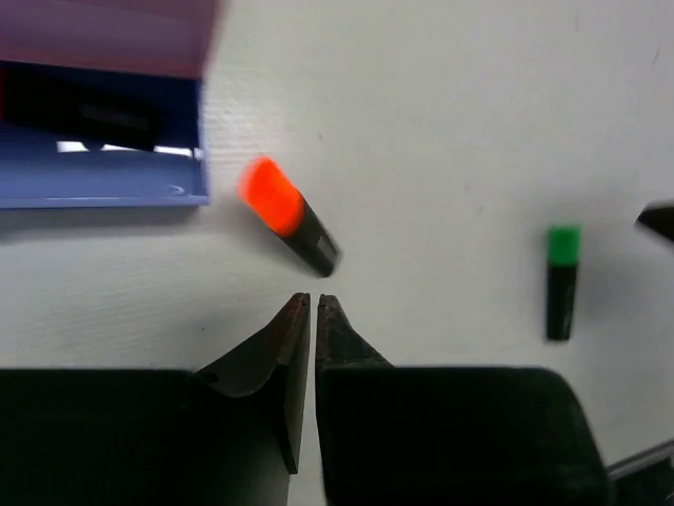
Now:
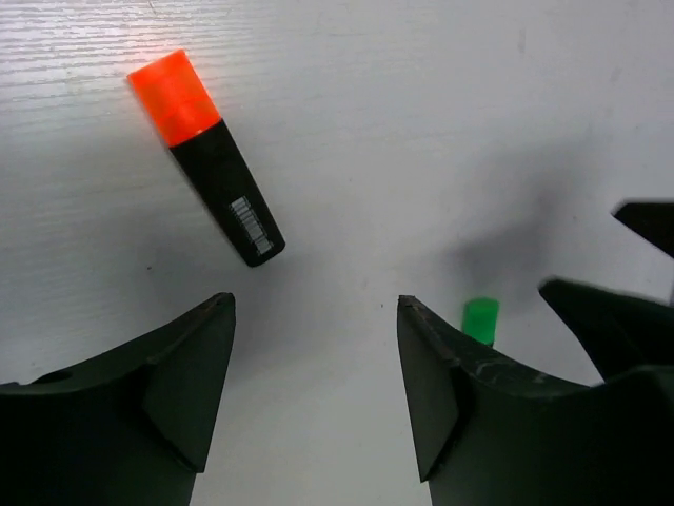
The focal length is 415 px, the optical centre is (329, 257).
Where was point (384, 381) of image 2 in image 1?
[481, 283]
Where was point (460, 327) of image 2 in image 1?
[544, 247]
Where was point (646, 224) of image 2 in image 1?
moved
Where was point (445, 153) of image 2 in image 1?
[522, 88]
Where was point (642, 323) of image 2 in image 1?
moved
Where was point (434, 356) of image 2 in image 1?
on the gripper
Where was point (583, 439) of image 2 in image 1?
on the gripper
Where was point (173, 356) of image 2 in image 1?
on the gripper
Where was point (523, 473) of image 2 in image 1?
on the gripper
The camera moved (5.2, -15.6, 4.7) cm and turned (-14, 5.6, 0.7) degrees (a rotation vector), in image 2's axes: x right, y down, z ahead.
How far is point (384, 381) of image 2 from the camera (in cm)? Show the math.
Match in image 1: (481, 283)
Lens distortion: small
Corrected for the turn = (481, 283) rotated by (14, -5.6, -0.7) degrees = (438, 180)
Disparity in y = 180 - 381 = -201 px
Pixels from centre = 180 - 257 = -77 px
Depth = (focal length * move down - pixels from centre * move ahead) / disparity = (415 * (-15.6) - (-77) * 4.7) / (-201) = (-6474 - (-361.9)) / (-201) = -6112.1 / (-201) = 30.4 cm
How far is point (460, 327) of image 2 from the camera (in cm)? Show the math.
Match in image 1: (544, 247)
Lens distortion: small
Corrected for the turn = (544, 247) rotated by (14, -5.6, -0.7) degrees = (501, 143)
Disparity in y = 143 - 327 = -184 px
Pixels from centre = 143 - 257 = -114 px
Depth = (focal length * move down - pixels from centre * move ahead) / disparity = (415 * (-15.6) - (-114) * 4.7) / (-184) = (-6474 - (-535.8)) / (-184) = -5938.2 / (-184) = 32.3 cm
